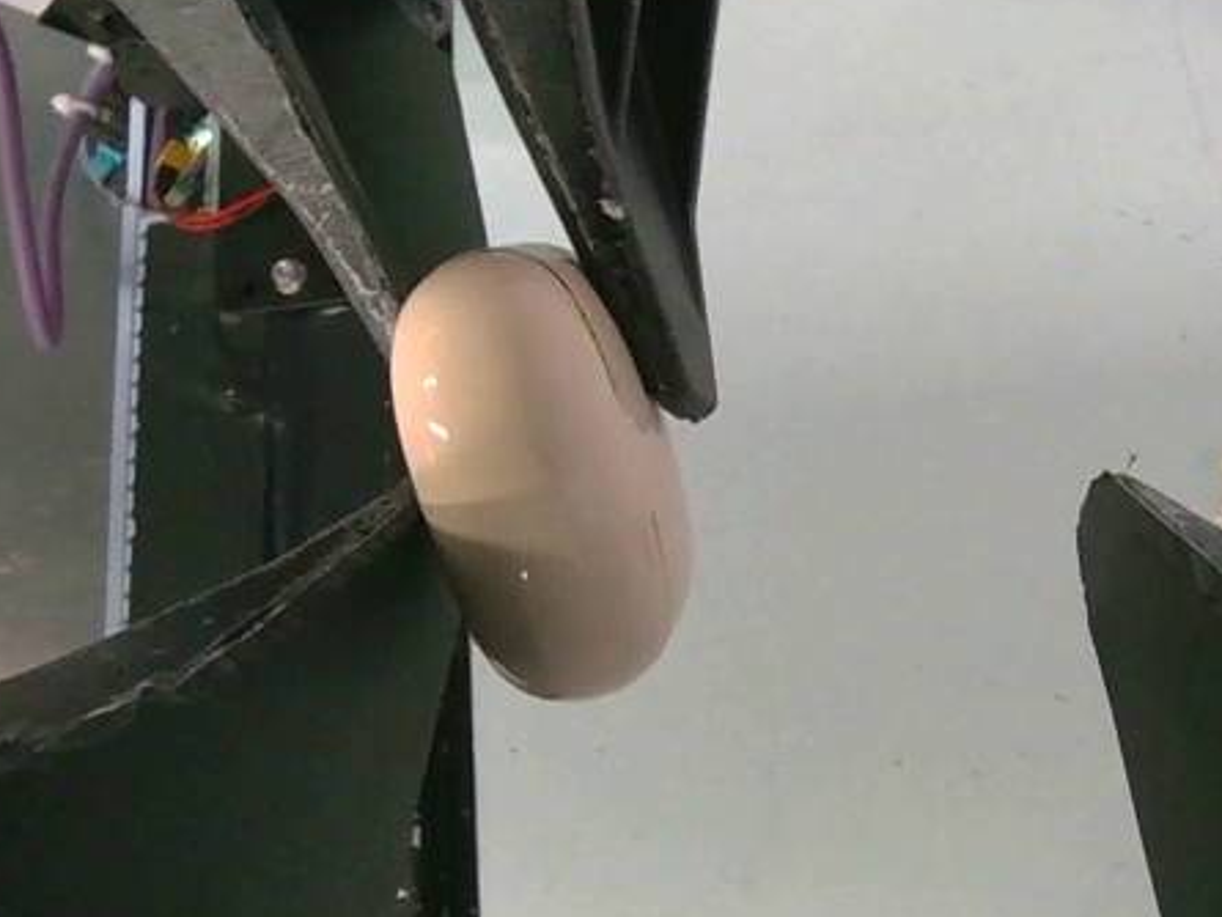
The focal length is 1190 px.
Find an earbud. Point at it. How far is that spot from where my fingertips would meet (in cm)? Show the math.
Where the fingertips would meet: at (774, 498), depth ≈ 14.9 cm
Earbud: at (531, 424), depth ≈ 12.5 cm
Forward = object depth - fingertip depth = 12.5 - 14.9 = -2.4 cm
Right of the fingertips ≈ -2.6 cm
Down from the fingertips ≈ -1.1 cm
Total distance = √(forward² + right² + down²) = √((-2.4)² + (-2.6)² + (-1.1)²) = 3.7 cm
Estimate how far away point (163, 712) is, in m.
0.076
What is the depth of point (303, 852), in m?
0.096
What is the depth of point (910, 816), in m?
0.422
